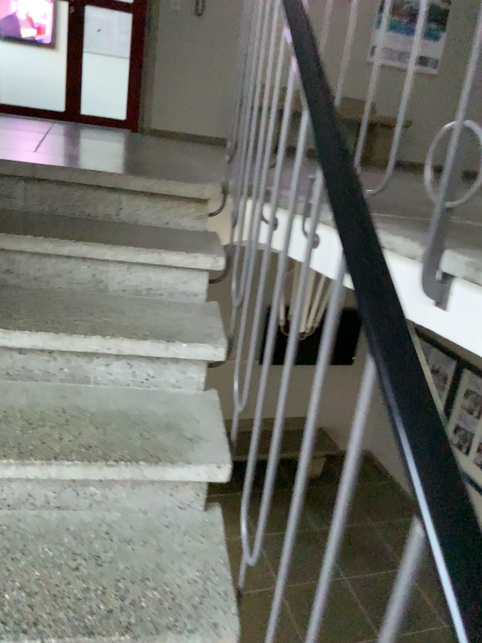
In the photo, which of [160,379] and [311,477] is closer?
[311,477]

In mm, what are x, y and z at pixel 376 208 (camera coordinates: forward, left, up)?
(1797, -457, 355)

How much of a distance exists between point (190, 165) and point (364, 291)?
1.80 metres

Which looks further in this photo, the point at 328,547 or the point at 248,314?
the point at 248,314

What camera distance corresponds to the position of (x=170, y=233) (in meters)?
1.71

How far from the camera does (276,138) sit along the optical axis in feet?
3.65

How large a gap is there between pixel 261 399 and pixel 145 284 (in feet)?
2.39

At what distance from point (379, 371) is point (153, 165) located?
6.11 ft

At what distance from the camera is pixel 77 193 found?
1.85 meters

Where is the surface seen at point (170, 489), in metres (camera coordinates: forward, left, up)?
(1.25, 0.16, -0.41)

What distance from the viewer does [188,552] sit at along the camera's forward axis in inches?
45.5

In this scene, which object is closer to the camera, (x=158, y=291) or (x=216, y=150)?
(x=158, y=291)

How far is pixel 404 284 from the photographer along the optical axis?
1403 mm

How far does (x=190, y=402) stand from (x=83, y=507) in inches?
14.5

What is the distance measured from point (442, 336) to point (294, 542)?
2.15 ft

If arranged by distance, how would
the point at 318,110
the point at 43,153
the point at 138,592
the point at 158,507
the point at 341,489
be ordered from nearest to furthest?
1. the point at 341,489
2. the point at 318,110
3. the point at 138,592
4. the point at 158,507
5. the point at 43,153

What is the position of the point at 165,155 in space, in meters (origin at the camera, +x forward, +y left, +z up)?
(2.35, 0.33, 0.69)

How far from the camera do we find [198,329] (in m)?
1.50

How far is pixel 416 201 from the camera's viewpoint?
224 cm

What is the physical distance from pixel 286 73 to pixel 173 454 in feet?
2.75

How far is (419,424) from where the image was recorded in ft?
1.51

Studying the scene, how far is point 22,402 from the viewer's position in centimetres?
132

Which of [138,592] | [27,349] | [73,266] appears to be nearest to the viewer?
[138,592]
